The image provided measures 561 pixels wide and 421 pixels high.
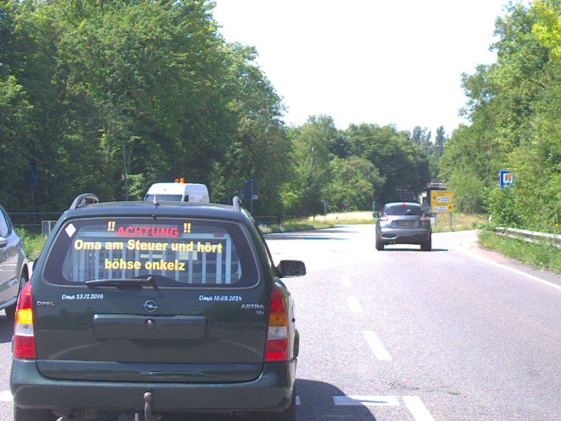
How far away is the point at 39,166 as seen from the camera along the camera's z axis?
213 ft

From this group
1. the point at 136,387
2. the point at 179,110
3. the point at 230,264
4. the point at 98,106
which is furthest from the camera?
the point at 179,110

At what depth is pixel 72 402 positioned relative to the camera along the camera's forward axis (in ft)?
26.1

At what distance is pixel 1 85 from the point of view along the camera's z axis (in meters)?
62.8

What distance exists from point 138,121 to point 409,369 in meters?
63.0

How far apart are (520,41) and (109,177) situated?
21.3 metres

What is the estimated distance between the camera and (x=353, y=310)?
64.9ft

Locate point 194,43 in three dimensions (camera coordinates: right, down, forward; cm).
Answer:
(-447, -869, 7821)

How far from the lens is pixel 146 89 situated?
251ft

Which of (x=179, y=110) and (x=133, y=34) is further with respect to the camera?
(x=179, y=110)

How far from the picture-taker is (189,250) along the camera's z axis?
27.8 ft

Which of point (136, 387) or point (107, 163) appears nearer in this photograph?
point (136, 387)

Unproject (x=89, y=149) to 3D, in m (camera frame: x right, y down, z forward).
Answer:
(-8.92, -2.86, 69.70)

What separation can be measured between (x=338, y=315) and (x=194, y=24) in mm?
58825

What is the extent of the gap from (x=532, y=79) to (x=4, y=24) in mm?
23043

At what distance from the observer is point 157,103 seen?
73861mm

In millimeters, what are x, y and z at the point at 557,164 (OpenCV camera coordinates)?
(8781, -1456, 47703)

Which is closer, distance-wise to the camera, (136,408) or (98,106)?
(136,408)

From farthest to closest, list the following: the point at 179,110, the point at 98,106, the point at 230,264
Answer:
1. the point at 179,110
2. the point at 98,106
3. the point at 230,264

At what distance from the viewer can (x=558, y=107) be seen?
173 ft

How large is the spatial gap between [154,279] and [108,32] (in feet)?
217

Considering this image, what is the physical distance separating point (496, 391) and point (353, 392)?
121 centimetres

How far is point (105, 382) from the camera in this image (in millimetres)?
8022
